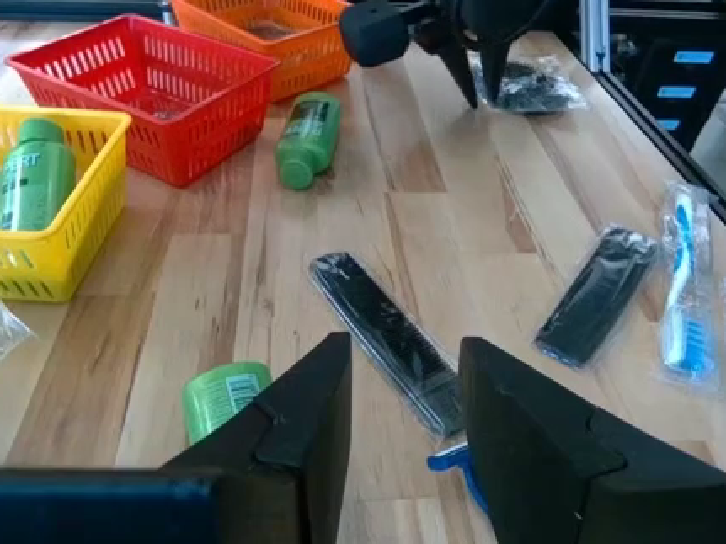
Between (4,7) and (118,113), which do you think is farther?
(4,7)

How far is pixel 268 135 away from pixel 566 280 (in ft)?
0.801

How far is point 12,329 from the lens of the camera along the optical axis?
7.19 inches

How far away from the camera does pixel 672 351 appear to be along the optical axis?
0.280 meters

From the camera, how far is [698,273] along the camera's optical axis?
329 millimetres

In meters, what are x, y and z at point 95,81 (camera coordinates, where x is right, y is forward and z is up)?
(-0.212, 0.427, 0.151)

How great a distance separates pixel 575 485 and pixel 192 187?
346mm

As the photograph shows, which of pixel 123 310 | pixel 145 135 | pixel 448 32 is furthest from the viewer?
pixel 448 32

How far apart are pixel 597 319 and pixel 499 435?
0.782ft

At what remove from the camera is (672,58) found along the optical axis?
660 millimetres

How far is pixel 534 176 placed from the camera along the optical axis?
404 mm

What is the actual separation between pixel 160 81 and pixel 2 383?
0.964ft

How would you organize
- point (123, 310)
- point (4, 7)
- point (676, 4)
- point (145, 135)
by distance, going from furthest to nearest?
point (676, 4), point (4, 7), point (145, 135), point (123, 310)

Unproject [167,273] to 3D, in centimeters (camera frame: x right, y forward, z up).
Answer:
(-11.0, 30.6, -0.1)

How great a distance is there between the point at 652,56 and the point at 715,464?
1.893 ft

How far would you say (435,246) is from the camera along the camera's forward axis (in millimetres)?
338

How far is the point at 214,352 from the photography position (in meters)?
0.267

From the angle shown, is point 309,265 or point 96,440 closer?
point 96,440

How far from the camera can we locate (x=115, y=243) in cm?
32.1

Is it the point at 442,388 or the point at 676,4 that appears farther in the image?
the point at 676,4

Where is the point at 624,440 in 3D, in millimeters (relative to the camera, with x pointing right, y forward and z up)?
(31, 64, -20)

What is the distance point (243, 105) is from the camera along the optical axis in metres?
0.383

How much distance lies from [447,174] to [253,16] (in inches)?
11.76
